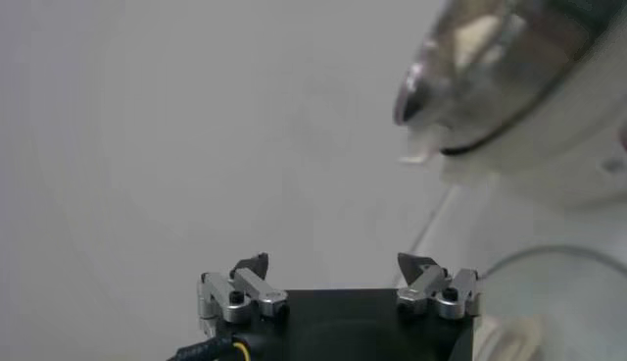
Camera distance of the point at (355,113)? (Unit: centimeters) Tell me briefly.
Relative to the camera, the point at (355,113) sits at a depth of 67 centimeters.
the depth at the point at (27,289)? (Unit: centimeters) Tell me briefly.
The estimated depth of the point at (27,289) from the camera is 68 centimeters.
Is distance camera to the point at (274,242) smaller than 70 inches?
yes
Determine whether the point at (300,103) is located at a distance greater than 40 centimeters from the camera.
yes
